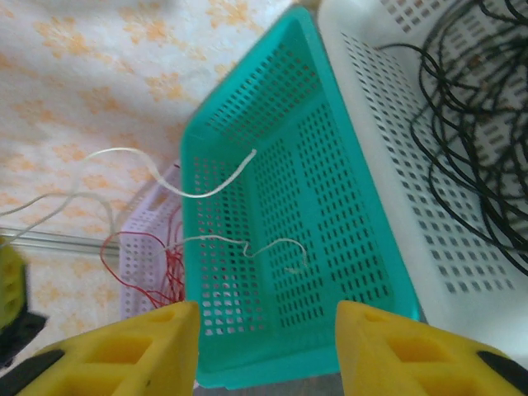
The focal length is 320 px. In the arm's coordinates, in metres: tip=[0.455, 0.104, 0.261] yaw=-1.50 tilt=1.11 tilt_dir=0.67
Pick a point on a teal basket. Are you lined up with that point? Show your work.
Teal basket: pixel (330, 206)
Going straight down, the gripper lands at: (454, 319)
Offset right in the image ≈ -0.145 m
Offset up in the image ≈ 0.129 m
Image right, in the arm's axes = (cos(yaw), sin(yaw)) = (cos(-1.50), sin(-1.50)) = (0.071, -0.997)
Image up, in the arm's axes = (-sin(yaw), cos(yaw)) = (0.997, 0.071)
Move = offset right · image right + offset up · image up = -0.145 · (0.071, -0.997) + 0.129 · (0.997, 0.071) = (0.118, 0.154) m
Goal = tip + move = (0.455, 0.104) + (0.118, 0.154) = (0.573, 0.258) m
Distance to move = √(0.118² + 0.154²) = 0.194 m
Lined up (within 0.02 m)? 0.194 ≥ 0.02, so no
